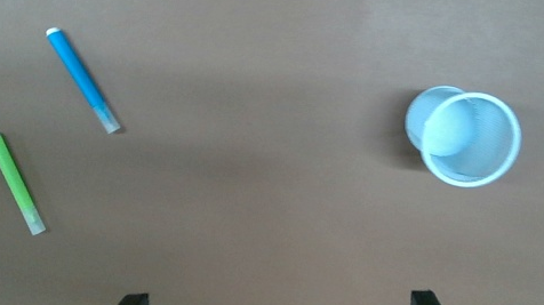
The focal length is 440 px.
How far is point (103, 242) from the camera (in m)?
0.55
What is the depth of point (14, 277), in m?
0.56
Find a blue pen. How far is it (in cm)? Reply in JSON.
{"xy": [60, 43], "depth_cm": 49.2}
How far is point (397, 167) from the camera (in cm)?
51.2
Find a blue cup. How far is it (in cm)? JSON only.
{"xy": [465, 133], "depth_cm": 49.2}
